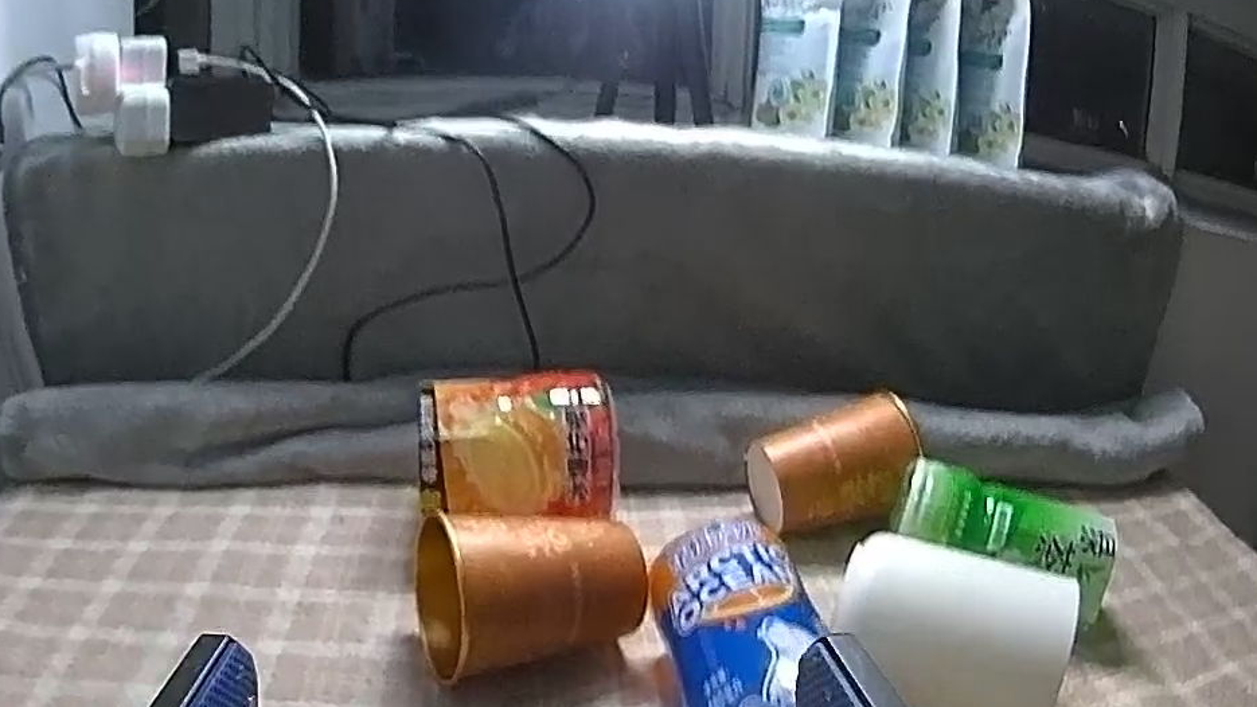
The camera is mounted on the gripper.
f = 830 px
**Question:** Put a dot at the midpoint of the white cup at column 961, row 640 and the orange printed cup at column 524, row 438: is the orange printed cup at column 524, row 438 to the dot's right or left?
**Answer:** left

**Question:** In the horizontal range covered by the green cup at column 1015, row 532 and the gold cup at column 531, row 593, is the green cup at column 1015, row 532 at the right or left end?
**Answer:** right

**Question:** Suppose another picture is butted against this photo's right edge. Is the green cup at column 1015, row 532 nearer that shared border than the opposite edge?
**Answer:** yes

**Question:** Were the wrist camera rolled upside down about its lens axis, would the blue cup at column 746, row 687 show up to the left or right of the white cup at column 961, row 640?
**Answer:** right

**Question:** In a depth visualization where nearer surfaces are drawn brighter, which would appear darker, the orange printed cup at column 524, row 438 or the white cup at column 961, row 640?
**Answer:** the orange printed cup

